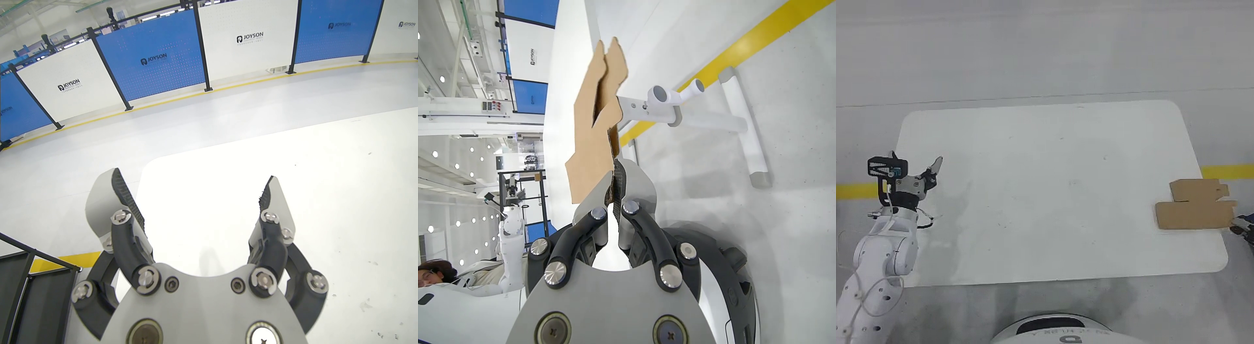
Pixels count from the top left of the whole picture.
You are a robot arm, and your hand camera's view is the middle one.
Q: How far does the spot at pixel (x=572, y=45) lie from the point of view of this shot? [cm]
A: Close to 26.5 cm.
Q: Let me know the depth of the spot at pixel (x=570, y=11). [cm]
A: That's 25.1 cm.
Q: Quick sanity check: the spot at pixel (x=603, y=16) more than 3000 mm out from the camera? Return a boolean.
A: false
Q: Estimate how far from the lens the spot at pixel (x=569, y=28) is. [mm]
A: The spot at pixel (x=569, y=28) sits about 266 mm away.
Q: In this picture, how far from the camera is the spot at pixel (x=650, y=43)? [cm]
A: Roughly 106.2 cm.
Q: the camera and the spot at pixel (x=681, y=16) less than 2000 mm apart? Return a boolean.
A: true
